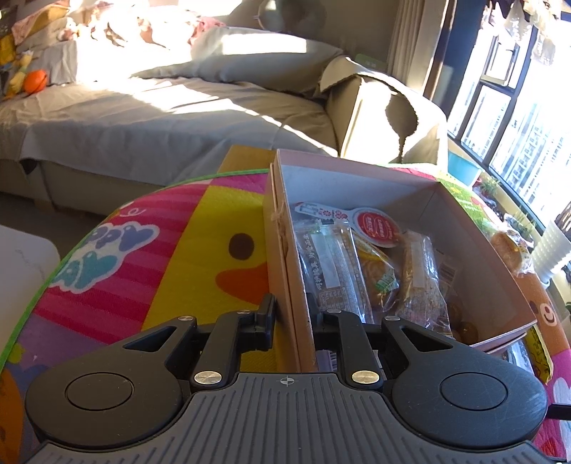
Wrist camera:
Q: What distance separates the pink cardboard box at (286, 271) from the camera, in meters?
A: 0.145 m.
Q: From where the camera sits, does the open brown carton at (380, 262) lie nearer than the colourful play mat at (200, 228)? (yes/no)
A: Yes.
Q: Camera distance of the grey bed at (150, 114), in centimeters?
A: It's 63.8 cm away.
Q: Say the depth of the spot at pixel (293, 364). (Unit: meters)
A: Approximately 0.112 m.
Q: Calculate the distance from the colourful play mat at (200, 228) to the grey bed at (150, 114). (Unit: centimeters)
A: About 62.0 cm apart.
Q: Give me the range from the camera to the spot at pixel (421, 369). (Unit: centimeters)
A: Close to 5.7 cm.
